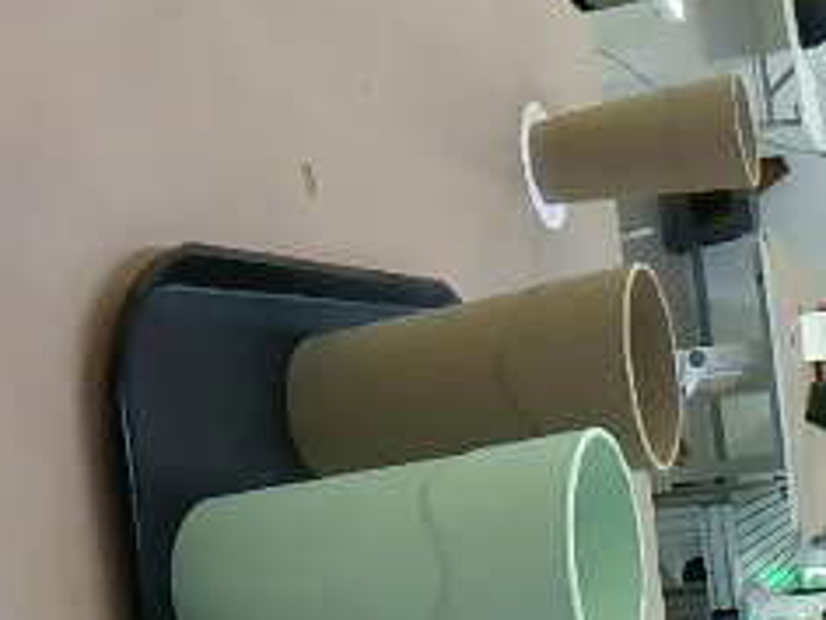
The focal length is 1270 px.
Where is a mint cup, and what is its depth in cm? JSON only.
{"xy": [411, 569], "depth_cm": 39.8}
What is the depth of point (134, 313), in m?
0.425
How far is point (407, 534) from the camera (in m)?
0.400
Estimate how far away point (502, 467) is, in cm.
40.0
